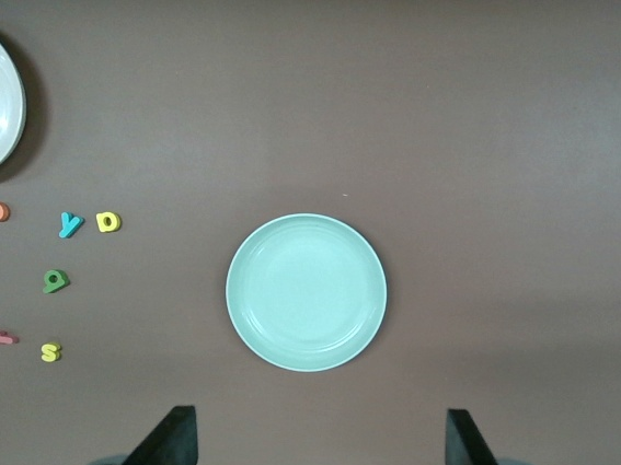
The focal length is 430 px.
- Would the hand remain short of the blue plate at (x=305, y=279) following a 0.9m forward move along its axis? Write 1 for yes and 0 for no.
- 0
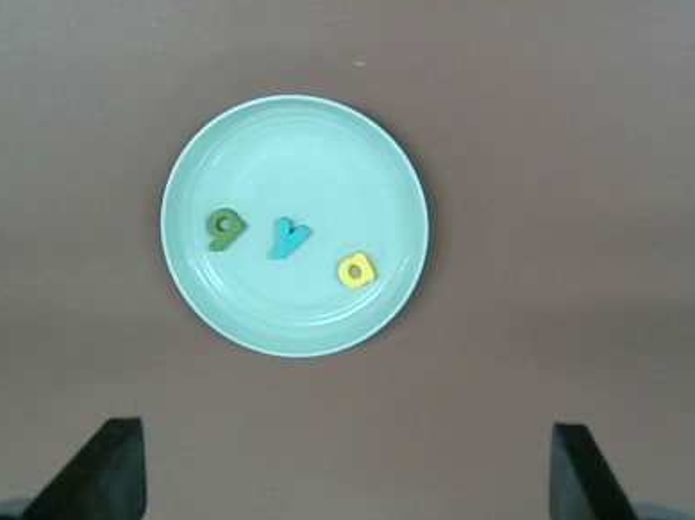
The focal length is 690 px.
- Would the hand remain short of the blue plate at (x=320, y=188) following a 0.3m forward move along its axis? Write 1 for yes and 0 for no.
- 1
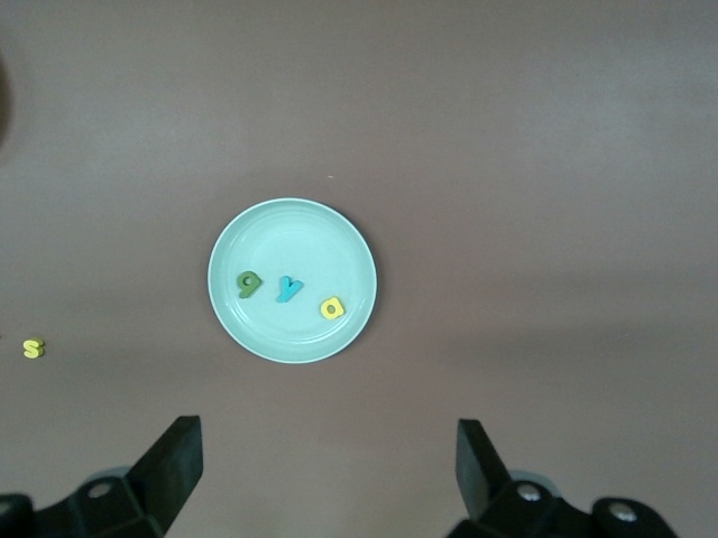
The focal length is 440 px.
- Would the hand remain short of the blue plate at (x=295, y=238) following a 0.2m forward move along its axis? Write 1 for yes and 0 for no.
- 1
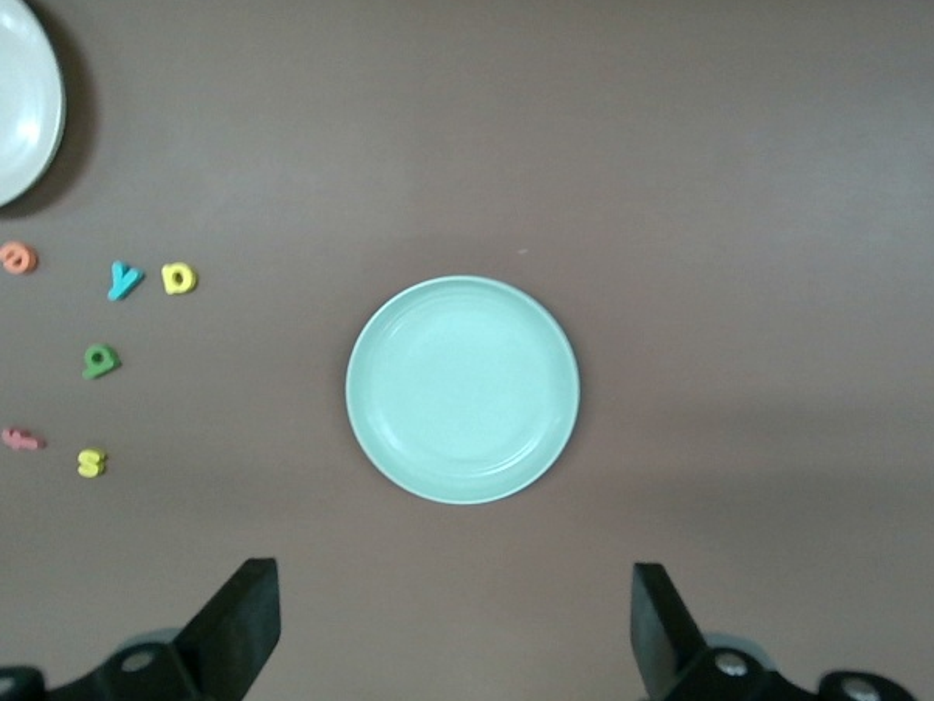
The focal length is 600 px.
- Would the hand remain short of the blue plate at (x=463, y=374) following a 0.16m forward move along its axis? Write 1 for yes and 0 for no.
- 1
